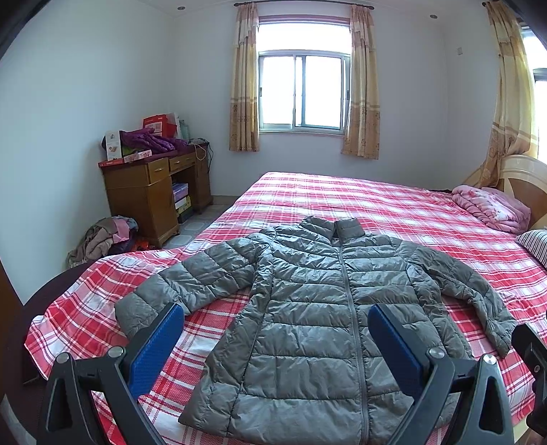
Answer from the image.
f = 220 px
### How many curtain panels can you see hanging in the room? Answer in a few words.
Three curtain panels

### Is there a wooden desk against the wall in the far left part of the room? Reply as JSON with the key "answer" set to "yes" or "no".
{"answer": "yes"}

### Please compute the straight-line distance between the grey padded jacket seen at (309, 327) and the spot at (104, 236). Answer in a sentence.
In the real scene, the grey padded jacket seen at (309, 327) and the spot at (104, 236) are separated by 1.59 m, point to point.

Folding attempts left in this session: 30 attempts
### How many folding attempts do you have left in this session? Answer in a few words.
30 attempts

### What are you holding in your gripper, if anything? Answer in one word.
Nothing

